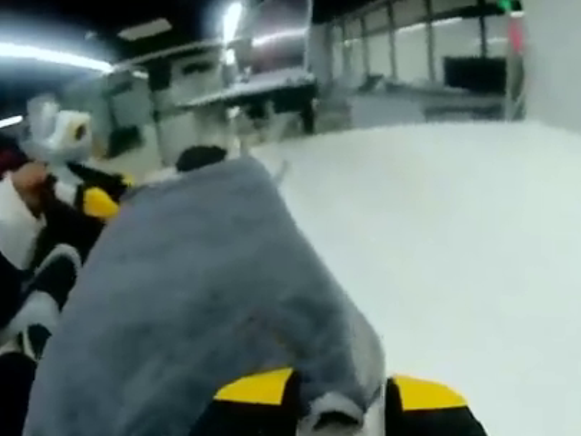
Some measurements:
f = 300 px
Input: The surface at (432, 205) — depth?
Output: 28.3 cm
Input: Pick the nearer of the surface at (455, 129) and the surface at (465, 235).
Output: The surface at (465, 235)
Input: Which is farther out, the surface at (426, 400) or the surface at (525, 32)?
Output: The surface at (525, 32)
Input: Depth of the surface at (527, 39) from the viewer?
Output: 183.5 cm
Input: Q: distance between the surface at (426, 400) and the surface at (432, 205)?
Output: 24.4 cm
Input: How far back from the lens is the surface at (524, 179)?
Output: 32.7 cm
